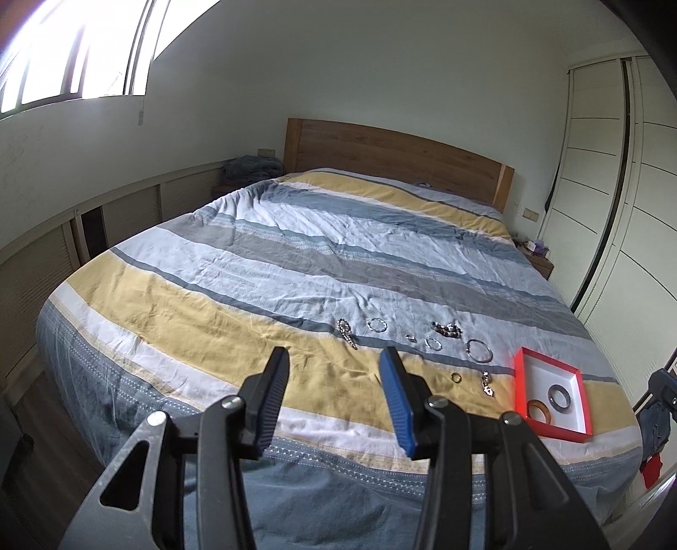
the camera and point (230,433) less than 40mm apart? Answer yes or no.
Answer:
No
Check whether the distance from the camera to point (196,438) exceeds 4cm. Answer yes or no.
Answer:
Yes
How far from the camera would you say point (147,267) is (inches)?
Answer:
21in
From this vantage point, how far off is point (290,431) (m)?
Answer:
0.31m
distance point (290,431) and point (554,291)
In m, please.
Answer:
1.18m
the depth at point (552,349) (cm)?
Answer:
51cm
